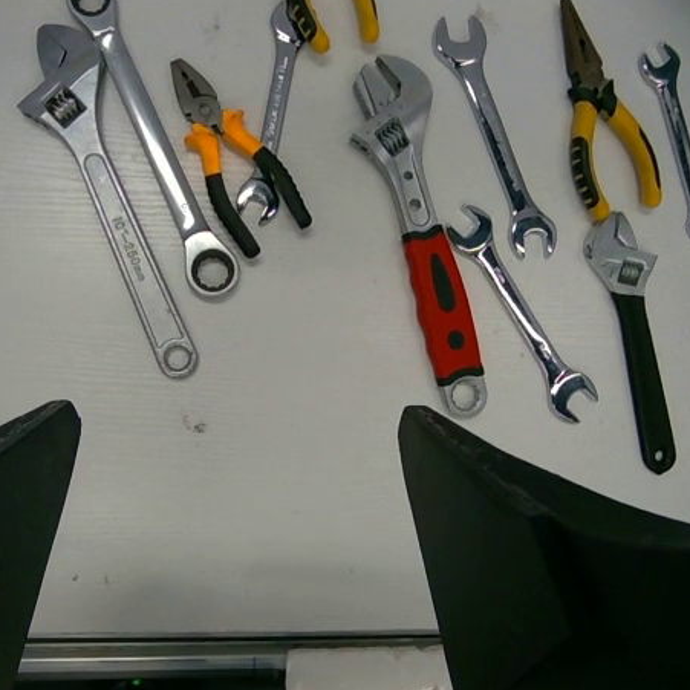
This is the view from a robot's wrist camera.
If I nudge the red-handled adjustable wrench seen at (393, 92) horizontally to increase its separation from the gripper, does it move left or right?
Right
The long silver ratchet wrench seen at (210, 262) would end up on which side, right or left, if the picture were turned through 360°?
Left
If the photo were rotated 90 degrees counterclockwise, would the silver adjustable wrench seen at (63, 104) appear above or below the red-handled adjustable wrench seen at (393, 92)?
Below
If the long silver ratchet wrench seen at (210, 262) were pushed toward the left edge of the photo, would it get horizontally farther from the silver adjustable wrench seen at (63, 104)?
No
